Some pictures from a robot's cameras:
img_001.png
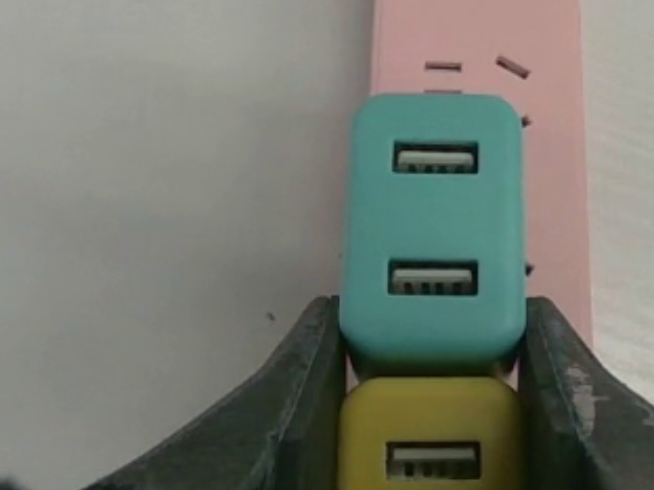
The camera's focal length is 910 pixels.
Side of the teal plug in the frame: right.
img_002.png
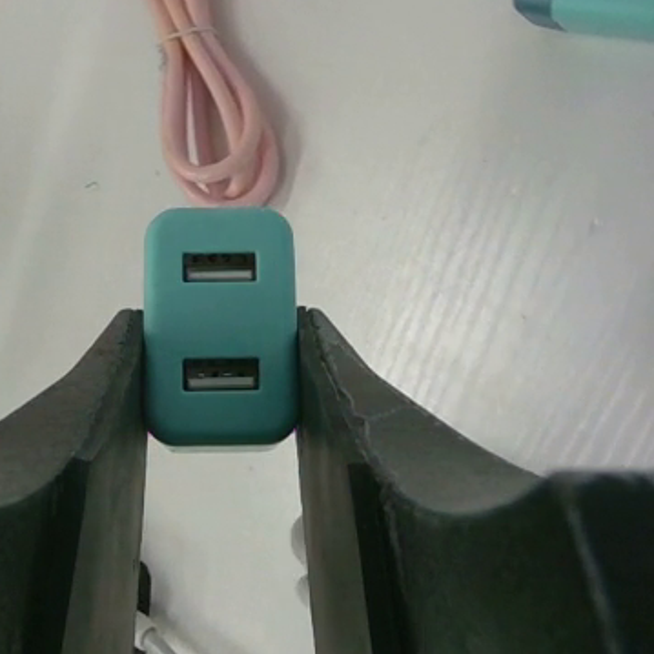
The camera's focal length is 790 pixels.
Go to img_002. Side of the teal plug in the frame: left.
